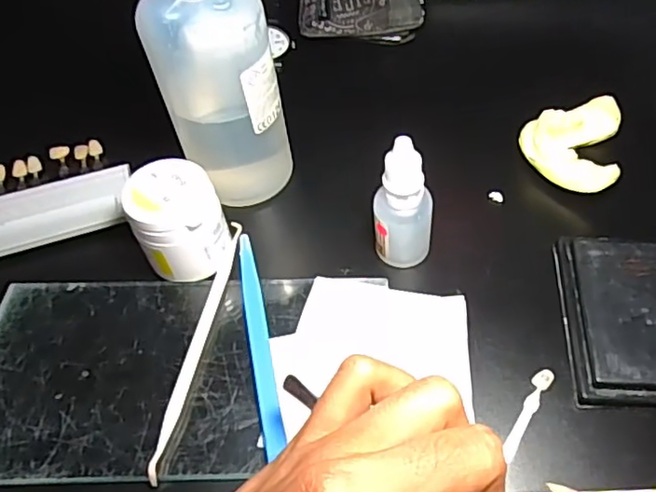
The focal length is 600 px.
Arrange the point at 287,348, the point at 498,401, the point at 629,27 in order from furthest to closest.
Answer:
the point at 629,27
the point at 287,348
the point at 498,401

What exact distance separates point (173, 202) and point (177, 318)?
0.199ft

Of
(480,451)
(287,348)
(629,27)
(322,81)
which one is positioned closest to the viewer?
(480,451)

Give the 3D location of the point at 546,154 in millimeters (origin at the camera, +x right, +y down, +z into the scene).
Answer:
(136, -57, 355)

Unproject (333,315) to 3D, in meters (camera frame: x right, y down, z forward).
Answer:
(0.004, 0.036, 0.316)

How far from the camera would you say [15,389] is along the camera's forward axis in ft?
1.005

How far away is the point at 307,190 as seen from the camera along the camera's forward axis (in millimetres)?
482

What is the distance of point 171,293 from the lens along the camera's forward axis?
0.331 m

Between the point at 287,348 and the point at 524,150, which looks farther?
the point at 524,150

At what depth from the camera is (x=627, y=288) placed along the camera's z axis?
0.294 m

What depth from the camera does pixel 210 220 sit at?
0.318 metres

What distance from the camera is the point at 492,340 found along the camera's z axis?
0.301 meters

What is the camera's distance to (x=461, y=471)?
6.75 inches

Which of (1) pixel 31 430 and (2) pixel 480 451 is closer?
(2) pixel 480 451

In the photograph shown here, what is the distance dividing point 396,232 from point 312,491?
0.174 metres

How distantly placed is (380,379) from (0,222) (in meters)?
0.260

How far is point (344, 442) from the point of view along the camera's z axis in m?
0.188

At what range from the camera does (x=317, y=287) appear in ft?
1.066

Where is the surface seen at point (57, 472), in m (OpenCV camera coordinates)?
(-0.115, 0.098, 0.281)

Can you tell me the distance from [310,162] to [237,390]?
225 millimetres

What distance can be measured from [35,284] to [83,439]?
9.7 centimetres

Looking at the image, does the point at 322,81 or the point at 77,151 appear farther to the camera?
the point at 322,81

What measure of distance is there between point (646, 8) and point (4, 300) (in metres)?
0.543
